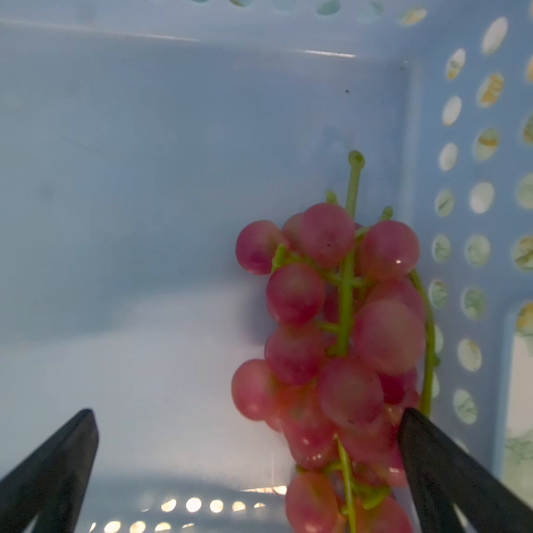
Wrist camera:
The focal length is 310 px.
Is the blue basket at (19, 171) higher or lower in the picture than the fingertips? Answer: higher
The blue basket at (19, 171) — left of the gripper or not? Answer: yes
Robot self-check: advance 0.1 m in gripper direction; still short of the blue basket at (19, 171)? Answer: no
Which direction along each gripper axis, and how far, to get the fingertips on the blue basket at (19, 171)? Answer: 0.089 m to the left, then 0.059 m up, then 0.059 m forward
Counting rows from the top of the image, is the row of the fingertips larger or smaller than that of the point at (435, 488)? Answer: smaller
